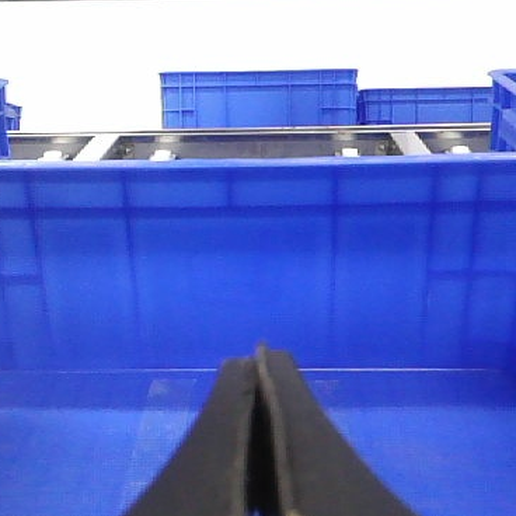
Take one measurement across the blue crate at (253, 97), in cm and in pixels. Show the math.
Real size ≈ 42.2 cm
Edges: (163, 101), (355, 97)
Apparent size = √((355 - 163)² + (101 - 97)²) = 192 px
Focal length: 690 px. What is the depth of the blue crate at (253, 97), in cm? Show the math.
Depth = focal length × real size / apparent size = 690 × 42.2 / 192 = 151.7 cm
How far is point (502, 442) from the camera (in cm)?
43.3
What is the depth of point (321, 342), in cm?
49.6
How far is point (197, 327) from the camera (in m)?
0.494
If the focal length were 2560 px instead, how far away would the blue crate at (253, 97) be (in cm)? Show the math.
Depth = focal length × real size / apparent size = 2560 × 42.2 / 192 = 562.7 cm
